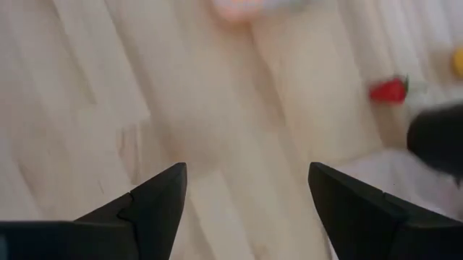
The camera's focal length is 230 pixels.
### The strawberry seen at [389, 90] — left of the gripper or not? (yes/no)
No.

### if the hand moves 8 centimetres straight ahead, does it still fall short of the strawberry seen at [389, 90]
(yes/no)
Yes.

